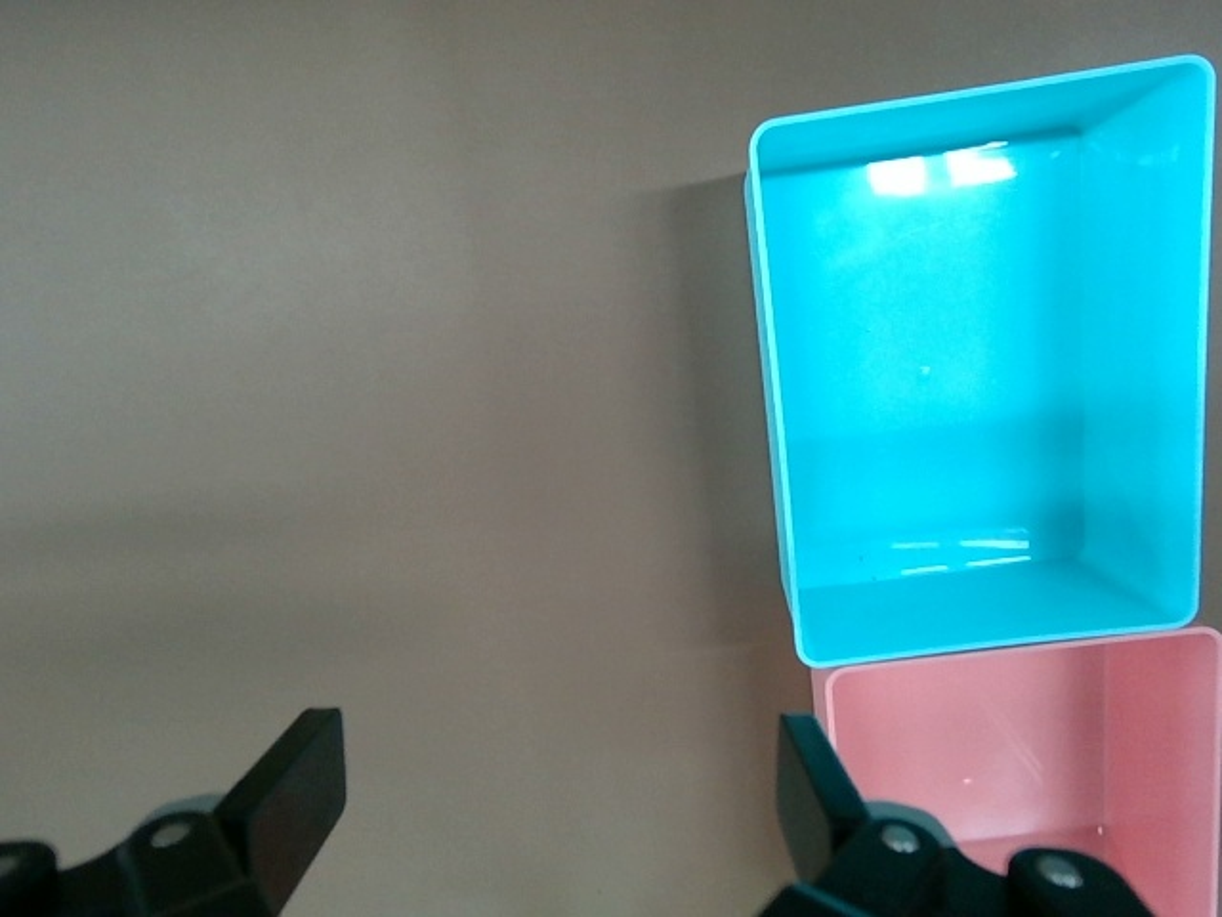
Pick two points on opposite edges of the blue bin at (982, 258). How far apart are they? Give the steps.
Physical span: about 31.8 cm
Edges: (975, 90), (1027, 640)
Apparent span = sqrt((1027 - 975)^2 + (640 - 90)^2) = 552 px
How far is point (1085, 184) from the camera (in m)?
0.48
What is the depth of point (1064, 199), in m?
0.49
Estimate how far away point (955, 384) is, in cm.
51.3
